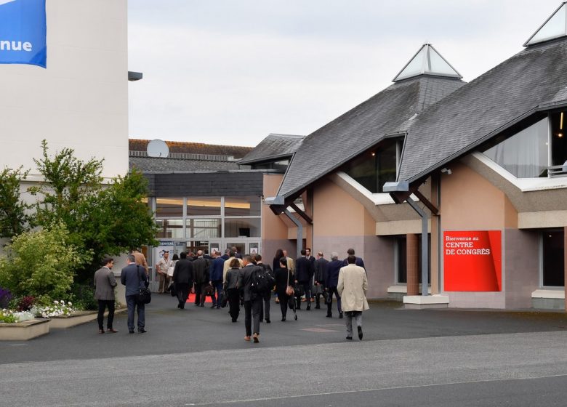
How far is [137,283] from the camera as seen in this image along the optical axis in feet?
64.1

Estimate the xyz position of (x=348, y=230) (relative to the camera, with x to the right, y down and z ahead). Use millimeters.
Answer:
(2323, 973, 32781)

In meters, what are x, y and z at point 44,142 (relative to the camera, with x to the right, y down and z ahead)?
(-6.50, -1.65, 24.98)

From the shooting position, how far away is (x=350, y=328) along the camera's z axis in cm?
1761

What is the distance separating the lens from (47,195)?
24.8m

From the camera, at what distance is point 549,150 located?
24.8 metres

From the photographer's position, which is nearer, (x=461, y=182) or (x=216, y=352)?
(x=216, y=352)

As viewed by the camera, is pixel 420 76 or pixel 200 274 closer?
pixel 200 274

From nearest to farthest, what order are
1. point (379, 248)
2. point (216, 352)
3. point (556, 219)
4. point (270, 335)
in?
point (216, 352) < point (270, 335) < point (556, 219) < point (379, 248)

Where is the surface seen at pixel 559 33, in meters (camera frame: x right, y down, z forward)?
(8.61, -5.32, 28.66)

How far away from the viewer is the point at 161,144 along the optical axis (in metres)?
49.5

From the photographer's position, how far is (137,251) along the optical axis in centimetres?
2516

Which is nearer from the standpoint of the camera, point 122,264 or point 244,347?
point 244,347

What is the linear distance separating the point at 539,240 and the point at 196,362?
1480cm

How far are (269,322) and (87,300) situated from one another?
210 inches

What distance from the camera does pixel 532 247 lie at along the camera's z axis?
85.4 feet

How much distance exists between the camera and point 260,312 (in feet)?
57.5

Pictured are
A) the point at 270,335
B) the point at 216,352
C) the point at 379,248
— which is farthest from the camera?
the point at 379,248

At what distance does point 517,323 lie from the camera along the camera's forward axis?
69.6 ft

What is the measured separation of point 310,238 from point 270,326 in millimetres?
14381

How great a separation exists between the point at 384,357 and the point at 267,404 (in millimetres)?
4946

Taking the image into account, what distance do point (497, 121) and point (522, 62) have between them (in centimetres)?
415

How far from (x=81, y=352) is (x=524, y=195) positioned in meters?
13.9
